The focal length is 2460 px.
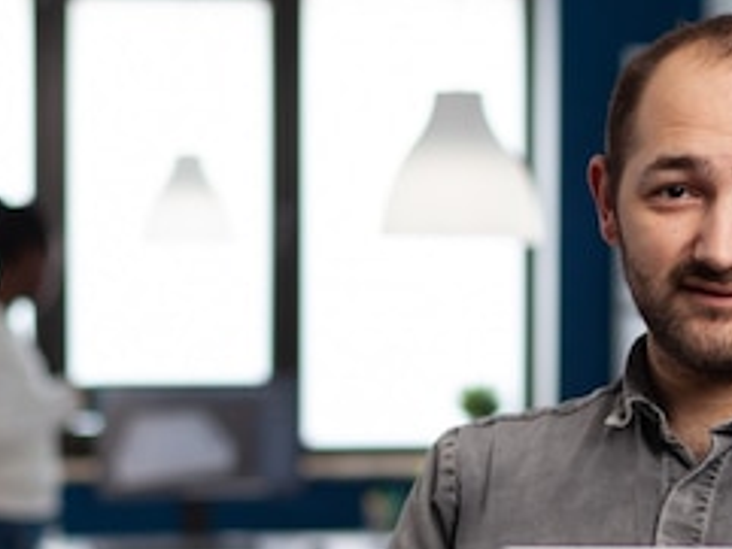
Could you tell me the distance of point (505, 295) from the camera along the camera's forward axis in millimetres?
7838

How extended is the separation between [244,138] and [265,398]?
1089 millimetres

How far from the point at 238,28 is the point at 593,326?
144cm

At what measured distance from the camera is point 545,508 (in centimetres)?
172

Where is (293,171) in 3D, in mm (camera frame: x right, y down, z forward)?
(-225, -319, 7649)

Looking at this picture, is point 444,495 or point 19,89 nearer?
point 444,495

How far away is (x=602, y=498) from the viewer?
5.62 feet

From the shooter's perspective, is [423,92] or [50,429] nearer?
[50,429]

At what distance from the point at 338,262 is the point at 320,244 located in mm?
82

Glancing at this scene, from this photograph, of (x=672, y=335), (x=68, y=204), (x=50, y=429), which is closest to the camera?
(x=672, y=335)

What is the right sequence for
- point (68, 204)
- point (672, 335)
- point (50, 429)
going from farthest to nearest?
1. point (68, 204)
2. point (50, 429)
3. point (672, 335)

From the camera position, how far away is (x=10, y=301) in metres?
5.91

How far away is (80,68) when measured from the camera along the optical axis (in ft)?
24.8

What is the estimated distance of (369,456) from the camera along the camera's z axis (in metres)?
7.62

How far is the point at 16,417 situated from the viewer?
6.00m

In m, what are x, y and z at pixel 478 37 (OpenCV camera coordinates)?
(0.36, -0.75, 7.80)

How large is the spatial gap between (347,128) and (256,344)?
0.73 m

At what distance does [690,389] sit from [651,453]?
54mm

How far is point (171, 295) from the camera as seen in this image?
25.1 ft

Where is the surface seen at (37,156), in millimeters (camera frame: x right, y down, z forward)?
(-996, -359, 7521)

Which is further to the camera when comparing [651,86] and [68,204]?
[68,204]

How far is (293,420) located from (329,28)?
4.73 feet

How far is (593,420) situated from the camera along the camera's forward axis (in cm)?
175
